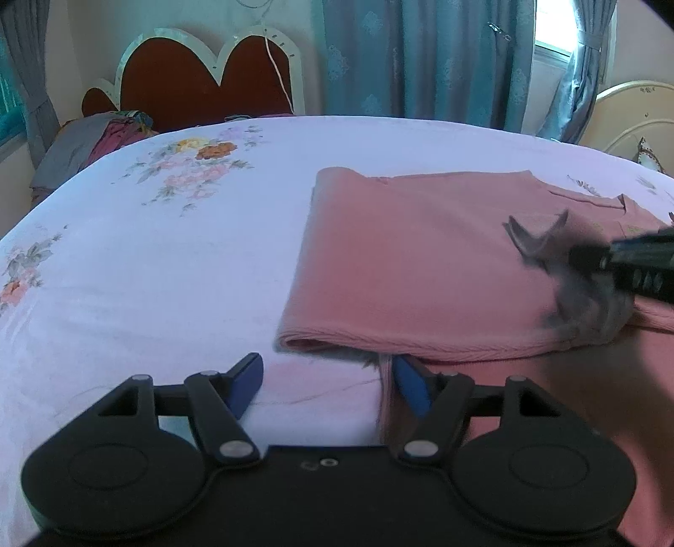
1. how far away is the white flowered bedsheet located at column 169, row 274 from the camera in this shot
Answer in millimeters. A rough figure will do. Digits only. Answer N/A if you can't see it.
226
2. How much farther away does the spot at column 534, row 67 sit than the spot at column 100, row 334 (millimeters)? A rough figure will do. Digits only.
686
3. Checking: how far is the red headboard located at column 202, row 80 from my camera right now (millimeters)? A rough figure will do. Digits only. Answer N/A if you can't see it.
1114
